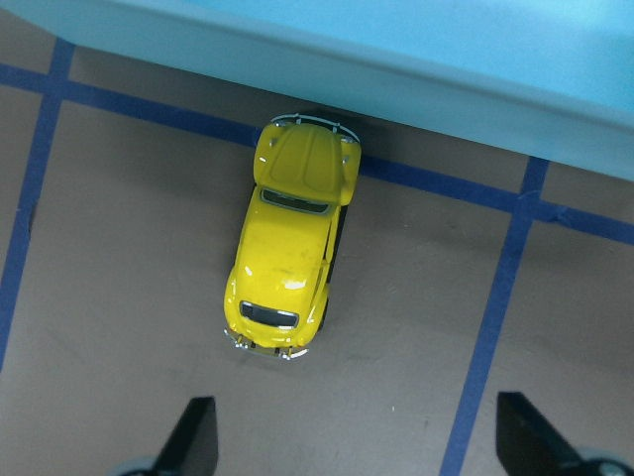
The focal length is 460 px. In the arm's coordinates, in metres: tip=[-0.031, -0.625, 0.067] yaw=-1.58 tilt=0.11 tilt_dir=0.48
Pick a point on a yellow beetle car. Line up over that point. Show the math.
Yellow beetle car: at (307, 159)
Spot straight below the gripper: (351, 355)
Gap right in the image ~ -0.018 m
Gap up in the image ~ 0.094 m
Image right, in the arm's axes = (cos(yaw), sin(yaw)) = (cos(-1.58), sin(-1.58)) = (-0.009, -1.000)
Image up, in the arm's axes = (-sin(yaw), cos(yaw)) = (1.000, -0.009)
Move = gap right * image right + gap up * image up = -0.018 * (-0.009, -1.000) + 0.094 * (1.000, -0.009) = (0.094, 0.017) m
Goal = tip + move = (-0.031, -0.625) + (0.094, 0.017) = (0.063, -0.608) m
Distance to move = sqrt(0.094**2 + 0.017**2) = 0.096 m
Lined up before moving (within 0.02 m)? 0.096 >= 0.02, so no
